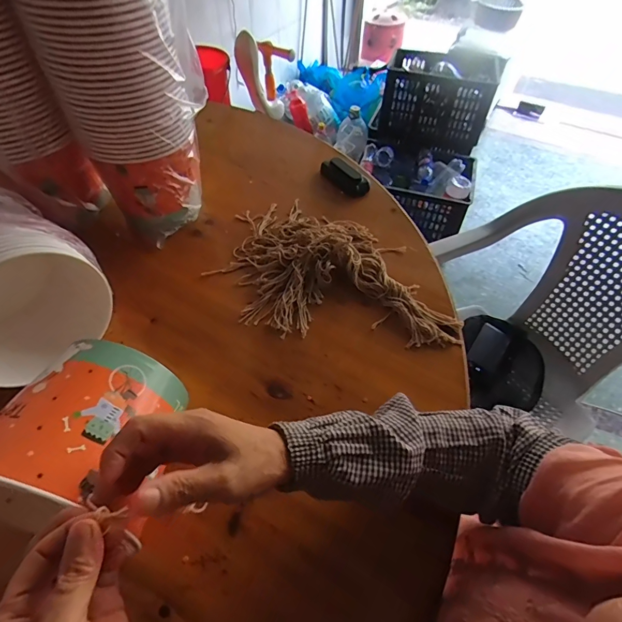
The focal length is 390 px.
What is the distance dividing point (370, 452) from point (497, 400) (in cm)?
73.2

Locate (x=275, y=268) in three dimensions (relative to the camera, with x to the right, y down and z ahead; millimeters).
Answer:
(-53, -63, 576)

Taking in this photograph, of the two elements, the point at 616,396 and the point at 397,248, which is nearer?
the point at 397,248

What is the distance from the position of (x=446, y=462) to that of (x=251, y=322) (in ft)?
0.988

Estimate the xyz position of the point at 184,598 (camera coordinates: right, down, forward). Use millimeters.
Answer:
(-112, 257, 343)

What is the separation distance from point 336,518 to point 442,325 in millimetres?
286

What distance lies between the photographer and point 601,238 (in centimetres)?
79.6

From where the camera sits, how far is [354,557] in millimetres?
357

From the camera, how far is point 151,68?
46.1 centimetres

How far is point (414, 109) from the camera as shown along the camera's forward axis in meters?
1.605

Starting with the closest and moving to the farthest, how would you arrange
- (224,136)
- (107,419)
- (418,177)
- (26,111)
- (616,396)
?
(107,419) → (26,111) → (224,136) → (616,396) → (418,177)

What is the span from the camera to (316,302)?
0.549 metres

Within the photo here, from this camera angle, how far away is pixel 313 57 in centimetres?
237.1

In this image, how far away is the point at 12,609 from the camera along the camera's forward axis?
20.3 cm

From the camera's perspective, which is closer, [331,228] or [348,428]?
[348,428]

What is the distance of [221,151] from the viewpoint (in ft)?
2.717

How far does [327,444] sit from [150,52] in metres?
0.476

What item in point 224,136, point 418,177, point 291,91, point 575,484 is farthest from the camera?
point 291,91

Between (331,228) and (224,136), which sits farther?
(224,136)

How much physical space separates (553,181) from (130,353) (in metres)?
2.338

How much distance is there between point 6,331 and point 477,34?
261.3 centimetres

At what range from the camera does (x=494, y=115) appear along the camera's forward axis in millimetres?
2366

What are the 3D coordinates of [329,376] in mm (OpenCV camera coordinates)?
(23, 82, 482)
